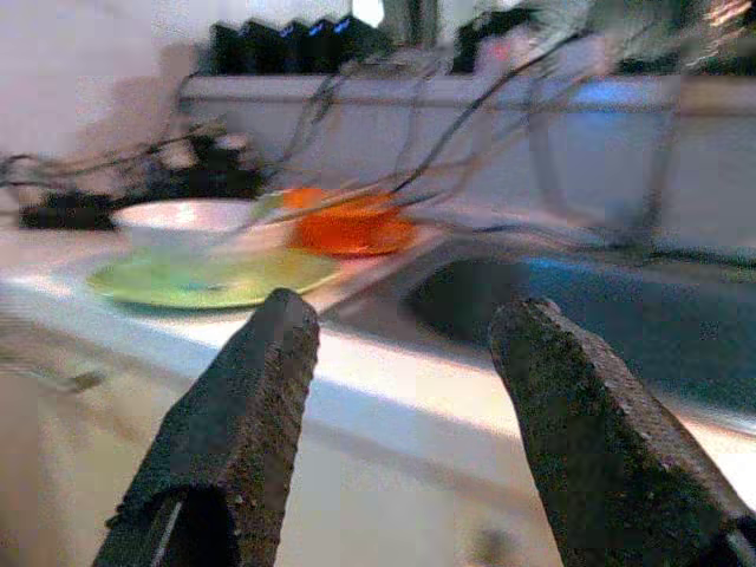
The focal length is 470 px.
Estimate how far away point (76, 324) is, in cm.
39.6
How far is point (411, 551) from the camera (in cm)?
29.7
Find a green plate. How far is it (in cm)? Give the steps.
Position in the image: (208, 288)
Edges: (87, 282), (331, 277)
Size in pixels = √((331 - 87)² + (282 - 277)²) = 244 px
Real size ≈ 21.6 cm
Distance = focal length · real size / size in pixels = 470 · 21.6 / 244 = 41.6 cm
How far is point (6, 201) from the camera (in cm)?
71.9
